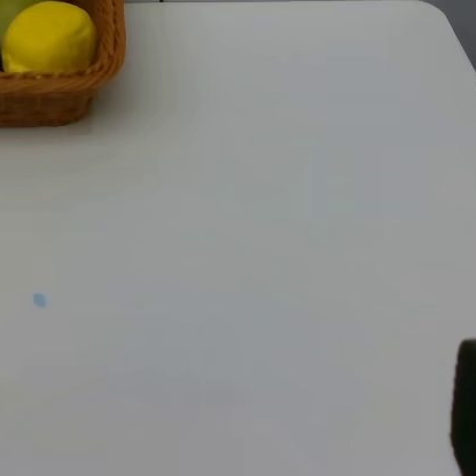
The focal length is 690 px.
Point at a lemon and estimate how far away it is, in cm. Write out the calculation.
Pixel: (51, 37)
Endpoints: (5, 36), (96, 36)
Size in pixels = 96 - 5 = 91 px
Actual size: about 6.7 cm
Distance from the camera = focal length * actual size / size in pixels = 690 * 6.7 / 91 = 50.8 cm
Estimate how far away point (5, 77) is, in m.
0.482
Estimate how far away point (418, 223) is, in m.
0.488
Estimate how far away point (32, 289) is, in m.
0.439
